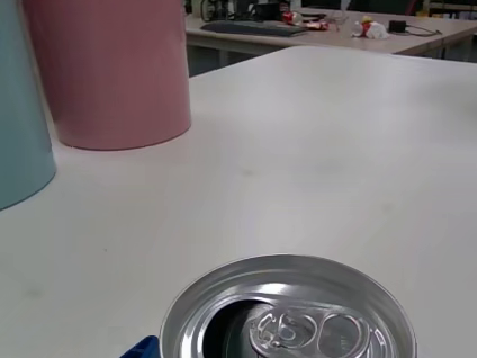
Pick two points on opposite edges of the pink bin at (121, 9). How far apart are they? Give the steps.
Real span: about 14.2 cm
Edges: (28, 15), (183, 6)
Span in the image = sqrt((183 - 28)^2 + (15 - 6)^2) = 155 px
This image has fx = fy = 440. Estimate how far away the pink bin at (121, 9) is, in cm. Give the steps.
Depth = focal length * real span / span in the image = 440 * 14.2 / 155 = 40.3 cm
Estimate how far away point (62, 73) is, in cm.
41.2
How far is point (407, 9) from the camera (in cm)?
271.9
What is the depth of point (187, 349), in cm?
9.0
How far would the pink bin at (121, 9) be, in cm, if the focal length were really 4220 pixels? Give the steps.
Depth = focal length * real span / span in the image = 4220 * 14.2 / 155 = 386.6 cm
